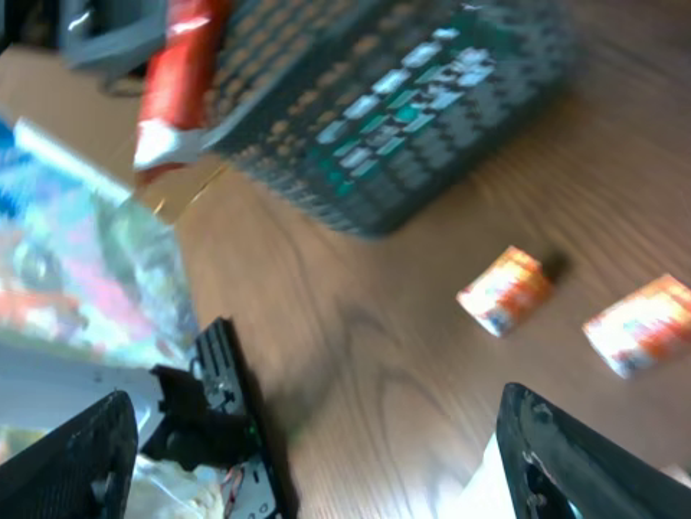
dist the point at <29, 147> to the point at <580, 384>? Answer in cm. Just the number.
=> 92
Figure out the depth difference between the point at <503, 144> and the closer point at <580, 384>
Answer in cm. Just the number.
=> 17
Need the camera-distance difference: the point at <29, 147> minus the point at <271, 369>. Answer in cm. Just the number.
=> 18
the depth at the point at <223, 283>? Answer in cm. Just the number.
=> 78
How far off is the point at <360, 234> from whoever took this picture? Answer in cm. Just the number.
=> 60
how far away is the point at <23, 214> from the camera in this shot
Answer in cm. Just the number.
=> 86
